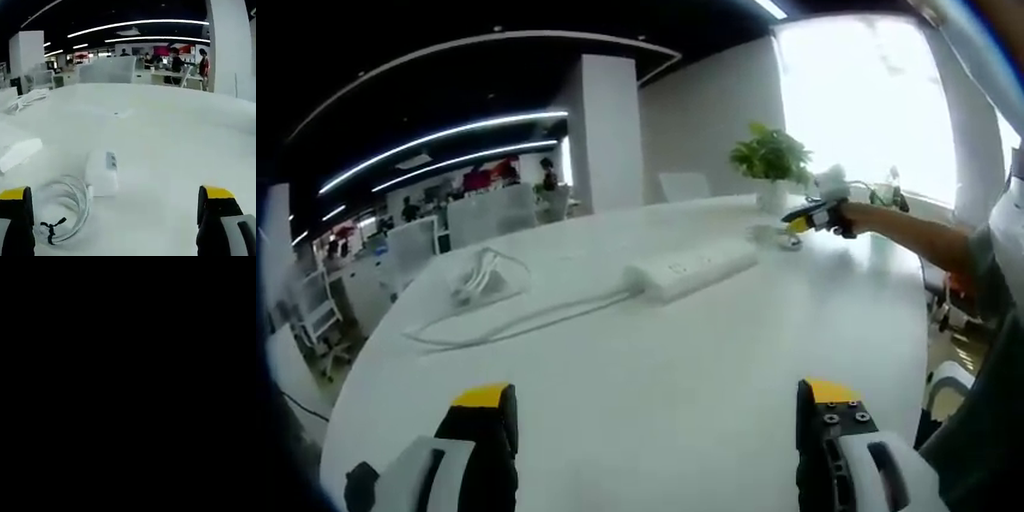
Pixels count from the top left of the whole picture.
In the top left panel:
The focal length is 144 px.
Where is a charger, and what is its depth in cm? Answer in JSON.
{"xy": [103, 171], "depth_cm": 13.3}
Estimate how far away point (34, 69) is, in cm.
349.5
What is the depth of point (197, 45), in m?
3.71
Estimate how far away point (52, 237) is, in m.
0.09
